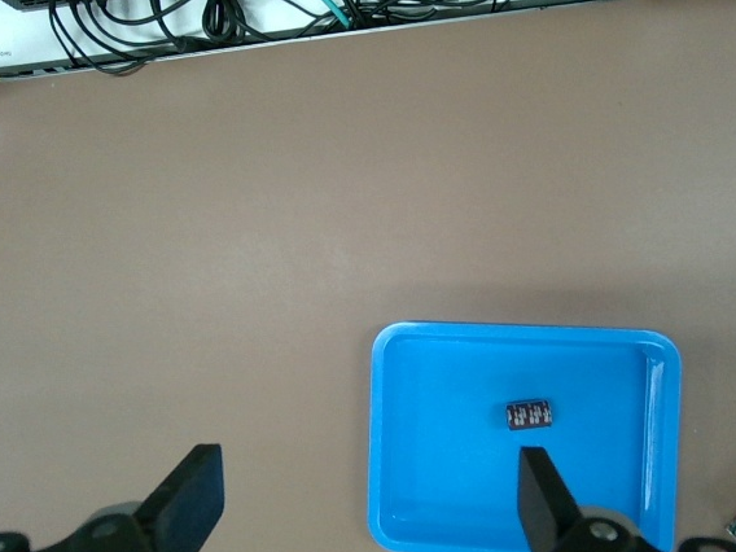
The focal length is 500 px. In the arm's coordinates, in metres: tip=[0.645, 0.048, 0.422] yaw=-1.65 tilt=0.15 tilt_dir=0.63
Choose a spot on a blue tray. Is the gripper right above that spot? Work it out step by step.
Blue tray: pixel (445, 377)
Where the gripper would land: (430, 347)
Offset right in the picture ≈ 0.016 m
Offset up in the picture ≈ -0.036 m
Picture right, in the arm's axes = (cos(yaw), sin(yaw)) = (cos(-1.65), sin(-1.65)) = (-0.079, -0.997)
Picture up, in the arm's axes = (-sin(yaw), cos(yaw)) = (0.997, -0.079)
Move = offset right × picture right + offset up × picture up = 0.016 × (-0.079, -0.997) + (-0.036) × (0.997, -0.079) = (-0.037, -0.013) m
Target = tip + move = (0.645, 0.048) + (-0.037, -0.013) = (0.608, 0.035) m
Length of the move = √((-0.037)² + (-0.013)²) = 0.039 m
Lined up (within 0.02 m)? 0.039 ≥ 0.02, so no
